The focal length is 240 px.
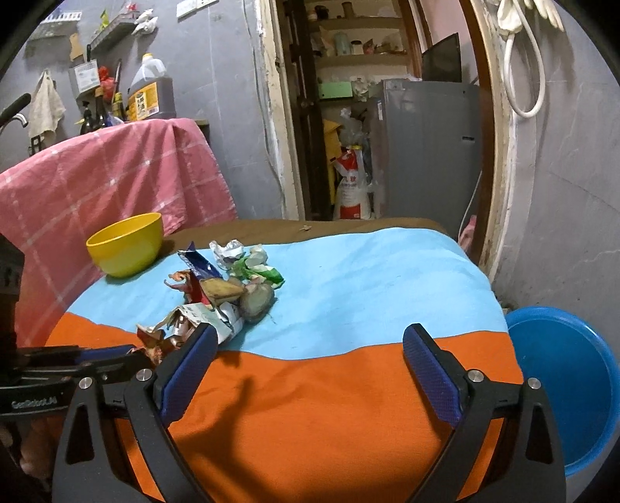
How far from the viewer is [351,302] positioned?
0.571 feet

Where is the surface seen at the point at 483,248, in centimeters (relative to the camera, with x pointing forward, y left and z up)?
(70.1, -64.8, 3.5)

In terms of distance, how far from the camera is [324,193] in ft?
4.95

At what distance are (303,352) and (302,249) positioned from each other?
12.8cm

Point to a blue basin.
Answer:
[562,387]

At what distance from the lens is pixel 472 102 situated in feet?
2.27

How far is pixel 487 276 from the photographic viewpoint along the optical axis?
0.71 metres

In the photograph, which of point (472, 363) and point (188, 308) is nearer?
point (472, 363)

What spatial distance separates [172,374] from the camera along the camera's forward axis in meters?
0.07

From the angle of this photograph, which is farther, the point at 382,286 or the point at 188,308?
the point at 382,286

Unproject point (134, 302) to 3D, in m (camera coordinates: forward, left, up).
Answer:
(0.222, 0.202, -0.052)

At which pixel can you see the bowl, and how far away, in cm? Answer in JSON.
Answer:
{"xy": [126, 244], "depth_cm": 24.8}

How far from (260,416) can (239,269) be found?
0.480ft

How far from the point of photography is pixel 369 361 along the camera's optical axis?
0.398 ft

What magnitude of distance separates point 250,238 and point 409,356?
0.798 feet

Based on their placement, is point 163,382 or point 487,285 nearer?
point 163,382

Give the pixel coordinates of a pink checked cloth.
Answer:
[97, 182]

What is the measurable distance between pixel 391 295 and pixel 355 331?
0.126 feet

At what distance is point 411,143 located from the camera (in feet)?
2.82

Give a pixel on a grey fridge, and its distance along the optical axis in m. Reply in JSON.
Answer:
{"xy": [426, 155], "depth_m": 0.872}

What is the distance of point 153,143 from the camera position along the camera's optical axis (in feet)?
1.30
